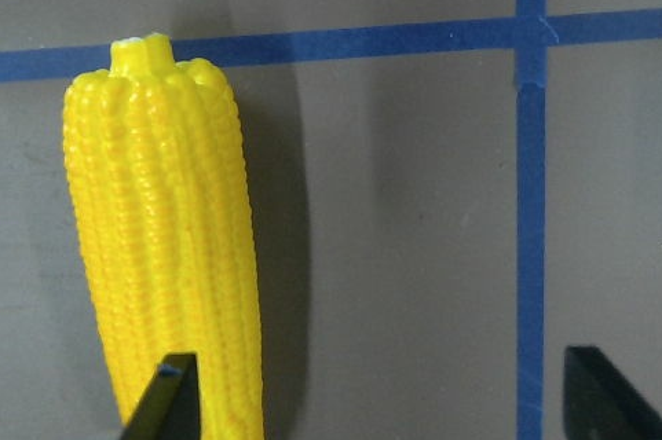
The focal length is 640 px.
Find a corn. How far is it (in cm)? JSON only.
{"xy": [154, 164], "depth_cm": 16.9}
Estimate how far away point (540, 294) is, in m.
0.226
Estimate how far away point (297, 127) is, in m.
0.212
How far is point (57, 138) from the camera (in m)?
0.212
